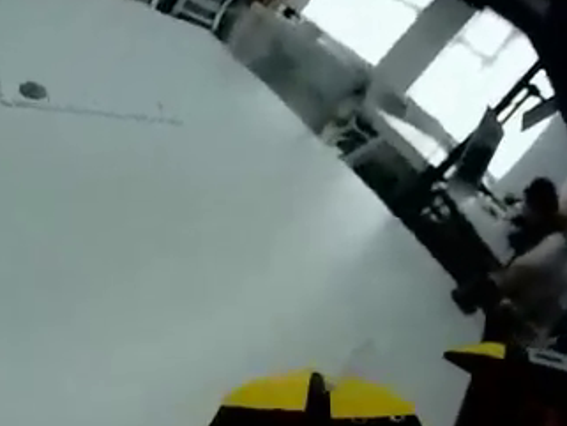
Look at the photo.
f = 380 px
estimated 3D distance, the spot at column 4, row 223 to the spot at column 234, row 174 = 0.329 m
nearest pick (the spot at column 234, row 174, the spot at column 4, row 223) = The spot at column 4, row 223
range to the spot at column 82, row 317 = 0.232 m
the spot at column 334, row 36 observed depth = 4.847 m
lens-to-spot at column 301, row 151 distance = 0.763 m
